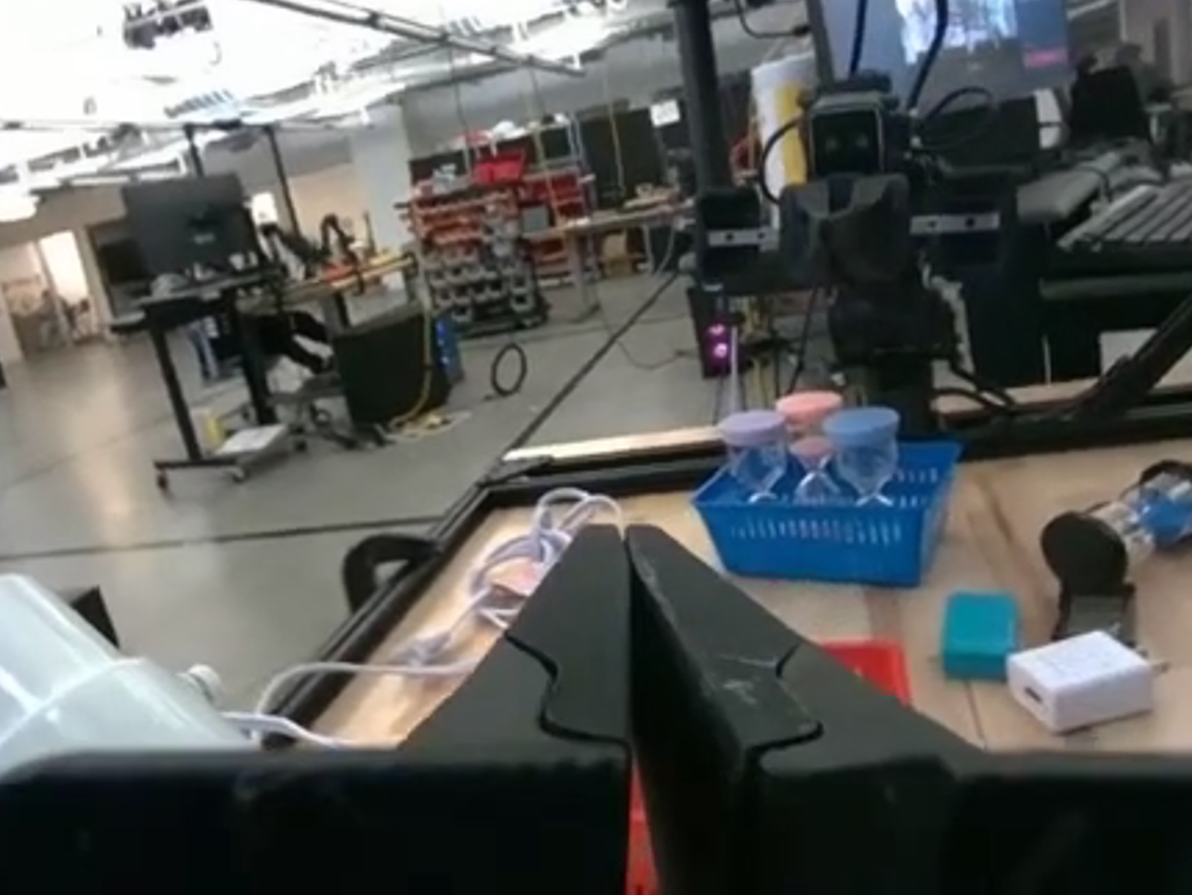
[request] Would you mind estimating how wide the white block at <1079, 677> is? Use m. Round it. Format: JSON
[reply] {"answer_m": 0.04}
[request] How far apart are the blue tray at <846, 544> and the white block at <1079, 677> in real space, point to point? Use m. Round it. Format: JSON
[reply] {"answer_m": 0.17}
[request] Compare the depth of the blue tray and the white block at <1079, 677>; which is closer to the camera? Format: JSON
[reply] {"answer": "white block"}
